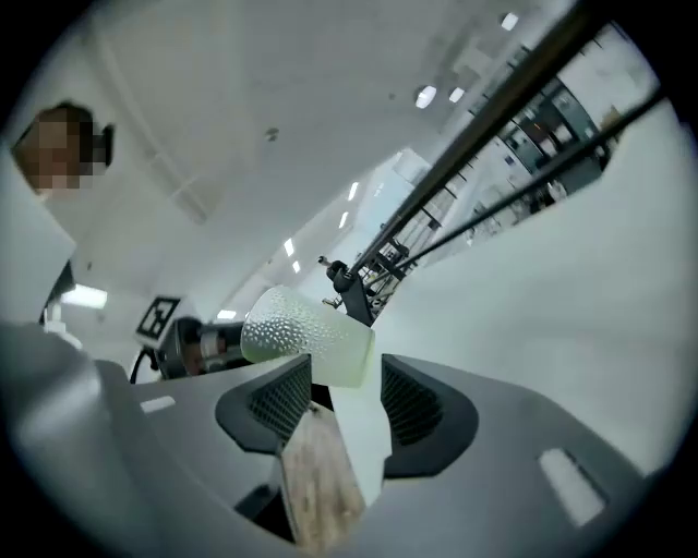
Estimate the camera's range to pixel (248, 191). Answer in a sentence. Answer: Looking through the camera, pixel (248, 191) is about 2.223 metres away.
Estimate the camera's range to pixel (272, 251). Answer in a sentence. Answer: Looking through the camera, pixel (272, 251) is about 2.414 metres away.
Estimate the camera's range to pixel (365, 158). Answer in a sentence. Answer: Looking through the camera, pixel (365, 158) is about 3.059 metres away.
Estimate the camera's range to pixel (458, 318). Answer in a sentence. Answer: Looking through the camera, pixel (458, 318) is about 0.286 metres away.
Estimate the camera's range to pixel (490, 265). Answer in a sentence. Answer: Looking through the camera, pixel (490, 265) is about 0.293 metres away.
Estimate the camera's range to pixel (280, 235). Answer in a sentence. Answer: Looking through the camera, pixel (280, 235) is about 2.461 metres away.
